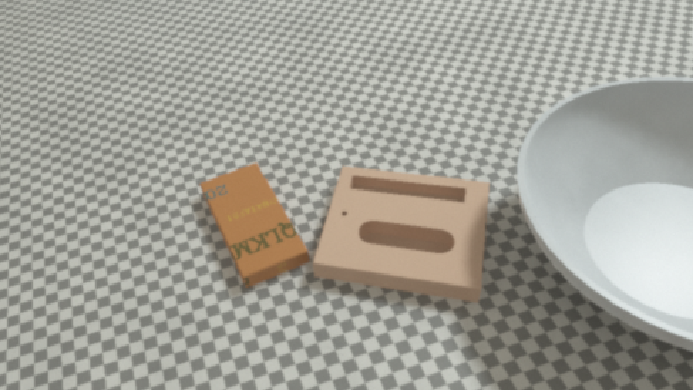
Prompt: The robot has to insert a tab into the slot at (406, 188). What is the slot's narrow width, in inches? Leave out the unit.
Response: 0.5

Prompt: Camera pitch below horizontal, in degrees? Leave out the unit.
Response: 47

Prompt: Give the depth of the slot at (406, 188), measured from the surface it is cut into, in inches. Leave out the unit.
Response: 0.4

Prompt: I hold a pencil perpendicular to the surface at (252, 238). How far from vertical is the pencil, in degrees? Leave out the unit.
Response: 0

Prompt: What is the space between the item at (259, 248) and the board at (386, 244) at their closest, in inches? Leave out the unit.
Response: 0.2

